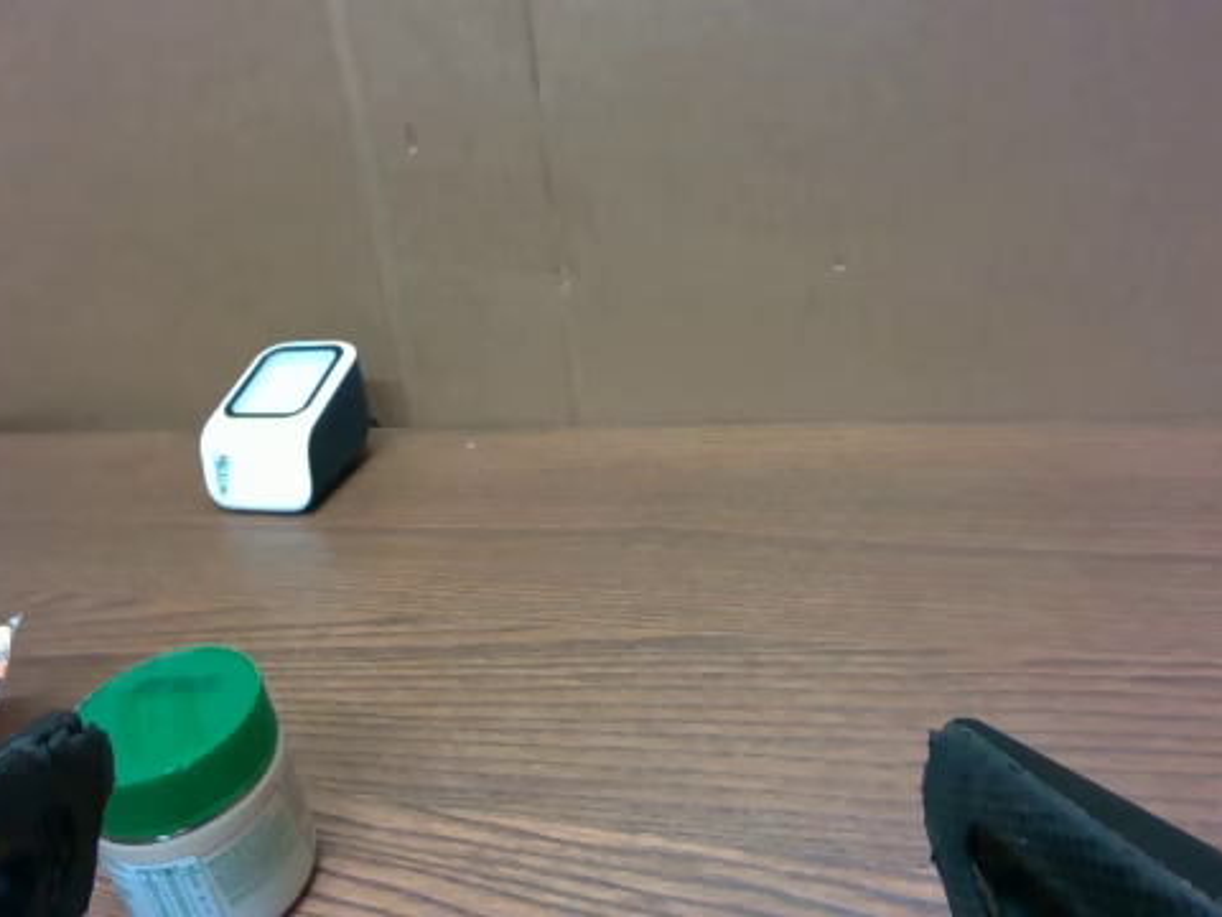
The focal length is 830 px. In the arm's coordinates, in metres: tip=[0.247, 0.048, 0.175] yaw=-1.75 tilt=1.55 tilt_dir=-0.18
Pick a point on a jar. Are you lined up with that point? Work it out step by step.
Jar: at (210, 841)
Going straight down, the gripper lands: below the picture
Error right in the picture ≈ -0.121 m
Error up in the picture ≈ 0.110 m
Picture right, in the arm's axes = (cos(yaw), sin(yaw)) = (cos(-1.75), sin(-1.75)) = (-0.178, -0.984)
Picture up, in the arm's axes = (-sin(yaw), cos(yaw)) = (0.984, -0.178)
Move = error right × picture right + error up × picture up = -0.121 × (-0.178, -0.984) + 0.110 × (0.984, -0.178) = (0.130, 0.099) m
New position = tip + move = (0.247, 0.048) + (0.130, 0.099) = (0.377, 0.147) m
Length of the move = √(0.130² + 0.099²) = 0.163 m
Lined up (within 0.02 m)? 0.163 ≥ 0.02, so no
